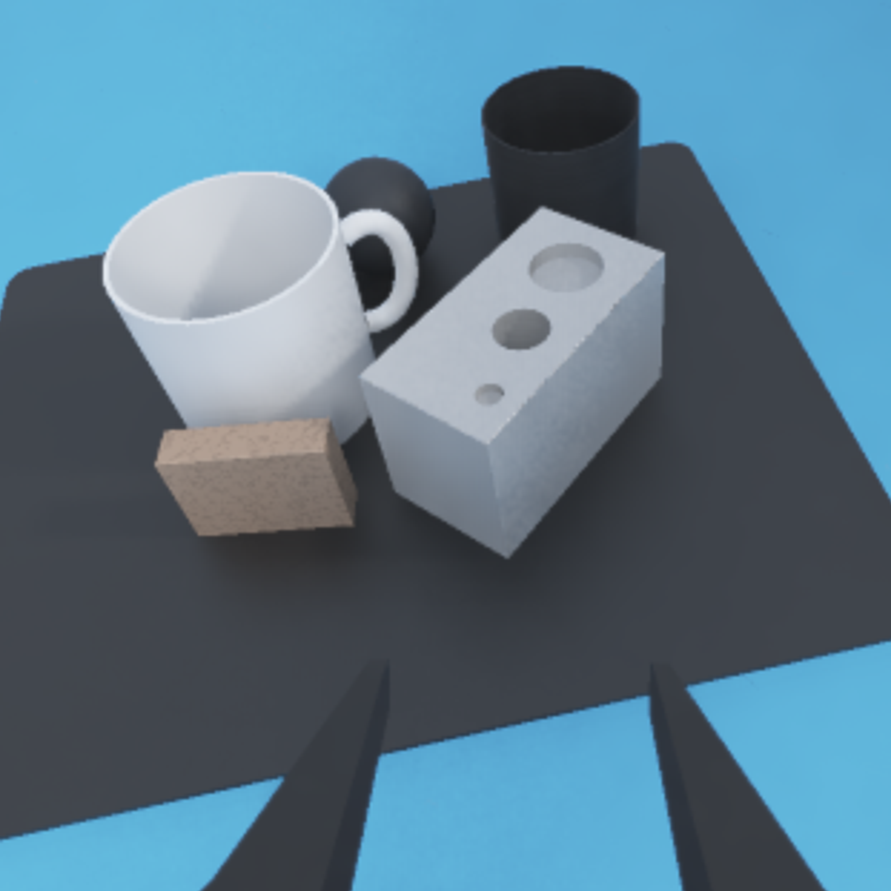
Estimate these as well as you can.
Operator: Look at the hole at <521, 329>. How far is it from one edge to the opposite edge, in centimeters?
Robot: 2.2
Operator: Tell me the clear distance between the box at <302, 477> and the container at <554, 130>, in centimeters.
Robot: 15.4
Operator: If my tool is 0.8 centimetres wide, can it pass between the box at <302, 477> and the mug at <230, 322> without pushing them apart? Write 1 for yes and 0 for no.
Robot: 1
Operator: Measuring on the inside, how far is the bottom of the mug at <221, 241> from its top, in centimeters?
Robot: 8.6
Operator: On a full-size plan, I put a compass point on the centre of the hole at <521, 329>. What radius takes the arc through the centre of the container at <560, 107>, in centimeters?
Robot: 15.0
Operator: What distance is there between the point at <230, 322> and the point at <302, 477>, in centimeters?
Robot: 6.3
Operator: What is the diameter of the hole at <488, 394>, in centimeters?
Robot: 1.0
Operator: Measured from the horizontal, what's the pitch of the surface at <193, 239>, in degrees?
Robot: 89
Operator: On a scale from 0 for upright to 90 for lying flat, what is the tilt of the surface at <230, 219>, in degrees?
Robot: 1
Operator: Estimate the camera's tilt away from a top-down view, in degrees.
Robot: 40
